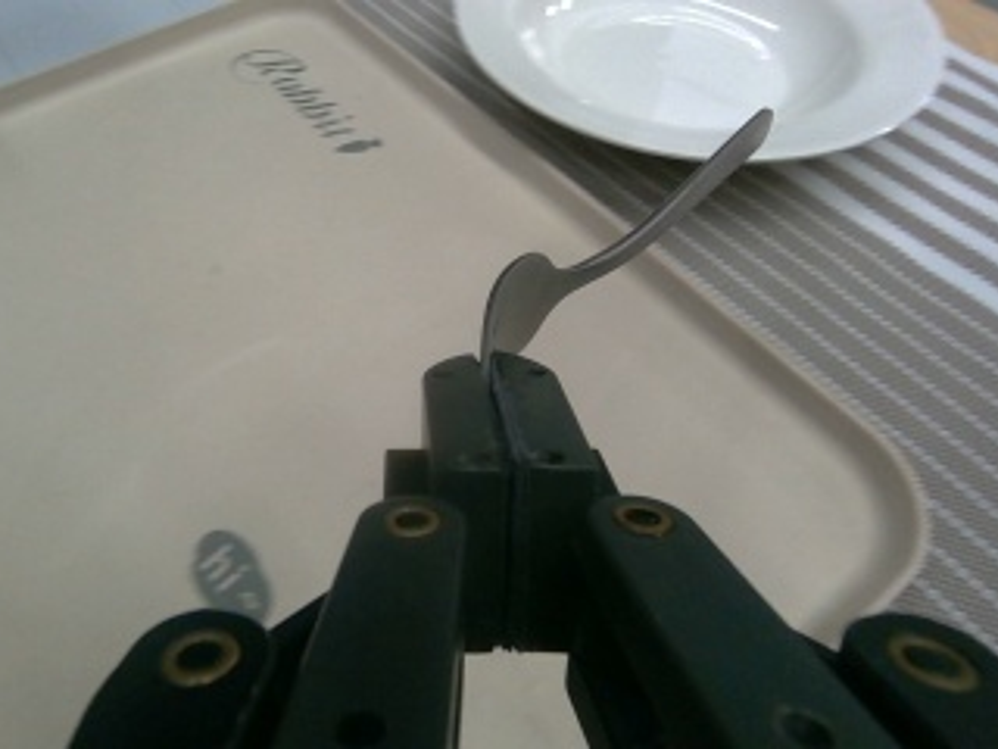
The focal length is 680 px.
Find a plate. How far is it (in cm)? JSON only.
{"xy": [700, 60], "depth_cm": 32.3}
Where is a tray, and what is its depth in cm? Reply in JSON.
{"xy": [76, 341], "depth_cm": 24.5}
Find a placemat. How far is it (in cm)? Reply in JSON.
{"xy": [915, 313], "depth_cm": 24.8}
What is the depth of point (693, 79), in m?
0.315
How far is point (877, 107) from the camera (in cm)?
26.9
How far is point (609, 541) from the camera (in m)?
0.070
